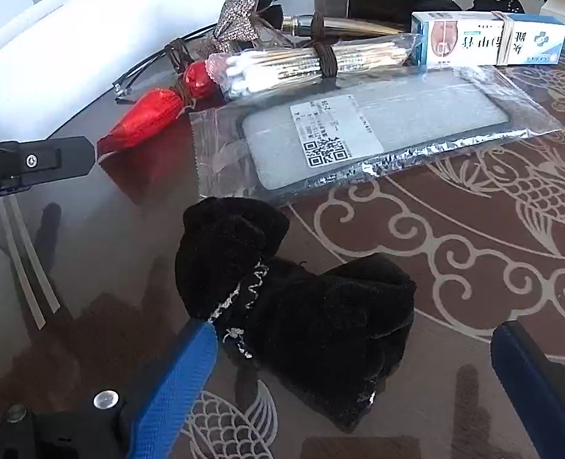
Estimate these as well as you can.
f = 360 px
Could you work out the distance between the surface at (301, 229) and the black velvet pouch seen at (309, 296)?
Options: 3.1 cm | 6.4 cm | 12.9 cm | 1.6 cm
6.4 cm

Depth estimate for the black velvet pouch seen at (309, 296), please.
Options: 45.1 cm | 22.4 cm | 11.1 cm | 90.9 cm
11.1 cm

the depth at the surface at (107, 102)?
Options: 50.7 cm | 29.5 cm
29.5 cm

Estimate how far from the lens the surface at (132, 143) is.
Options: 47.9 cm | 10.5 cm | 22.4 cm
22.4 cm

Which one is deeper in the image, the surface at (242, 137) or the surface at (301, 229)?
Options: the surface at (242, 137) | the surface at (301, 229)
the surface at (242, 137)

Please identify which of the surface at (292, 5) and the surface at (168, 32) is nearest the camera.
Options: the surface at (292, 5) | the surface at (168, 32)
the surface at (168, 32)

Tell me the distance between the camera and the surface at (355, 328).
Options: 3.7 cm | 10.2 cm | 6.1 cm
10.2 cm

